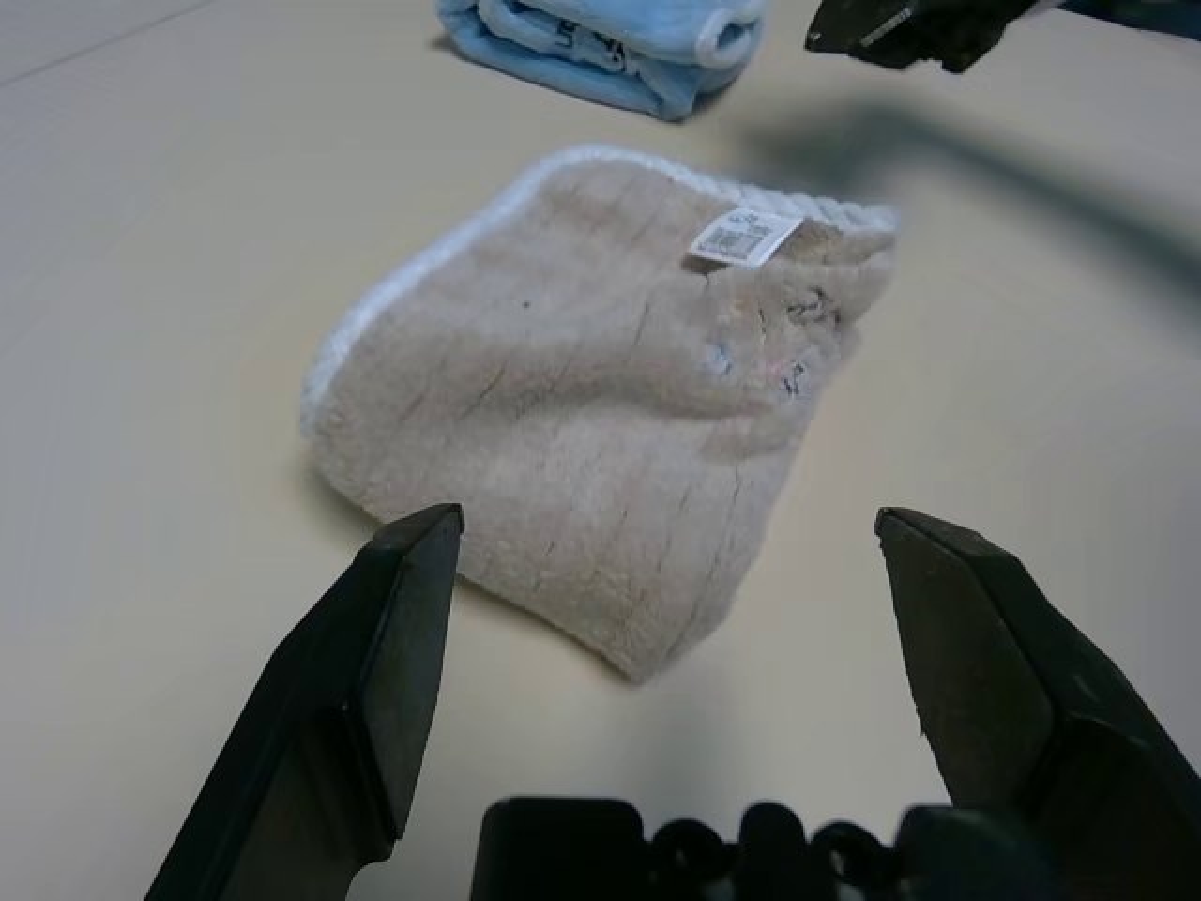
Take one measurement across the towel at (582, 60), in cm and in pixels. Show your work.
True span ≈ 14.9 cm
Opposite edges: (475, 60), (747, 60)
Span in the image = 747 − 475 = 272 px
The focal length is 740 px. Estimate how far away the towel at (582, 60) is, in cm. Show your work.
Depth = focal length × true span ÷ span in the image = 740 × 14.9 ÷ 272 = 40.5 cm
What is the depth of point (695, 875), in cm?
6.2
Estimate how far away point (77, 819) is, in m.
0.17
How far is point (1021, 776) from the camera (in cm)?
7.8
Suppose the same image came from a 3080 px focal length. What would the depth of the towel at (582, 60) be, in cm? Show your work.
Depth = focal length × true span ÷ span in the image = 3080 × 14.9 ÷ 272 = 168.7 cm
